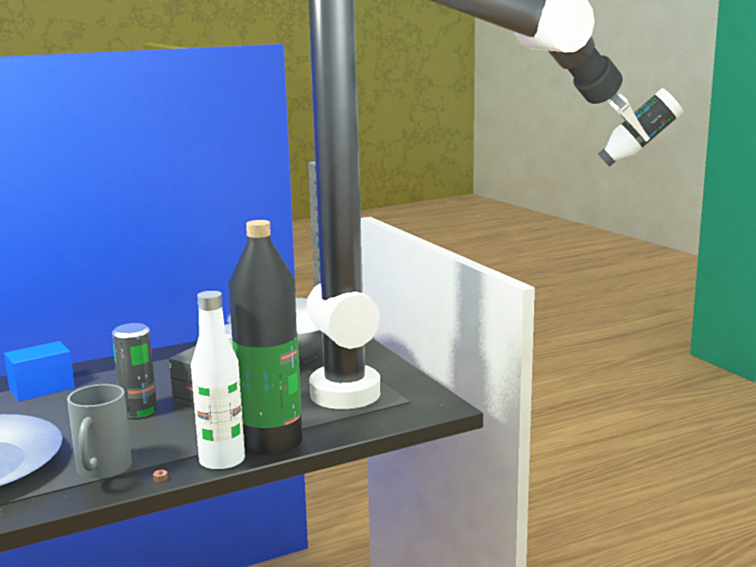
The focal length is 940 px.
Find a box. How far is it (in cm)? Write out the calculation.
Pixel: (39, 370)
Opposite edges: (34, 347), (45, 394)
Size in the image = √((45 − 34)² + (394 − 347)²) = 48 px
Actual size ≈ 7.6 cm
Distance = focal length × actual size ÷ size in the image = 940 × 7.6 ÷ 48 = 148.8 cm
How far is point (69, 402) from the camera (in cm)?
119.9
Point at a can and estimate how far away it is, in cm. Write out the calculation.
Pixel: (135, 369)
Opposite edges: (130, 323), (139, 418)
Size in the image = √((139 − 130)² + (418 − 323)²) = 95 px
Actual size ≈ 14.1 cm
Distance = focal length × actual size ÷ size in the image = 940 × 14.1 ÷ 95 = 139.5 cm
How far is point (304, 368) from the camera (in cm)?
156.1
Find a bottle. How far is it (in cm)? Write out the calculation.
Pixel: (266, 345)
Opposite edges: (257, 220), (272, 454)
Size in the image = √((272 − 257)² + (454 − 220)²) = 234 px
Actual size ≈ 31.7 cm
Distance = focal length × actual size ÷ size in the image = 940 × 31.7 ÷ 234 = 127.3 cm
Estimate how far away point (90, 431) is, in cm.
119.5
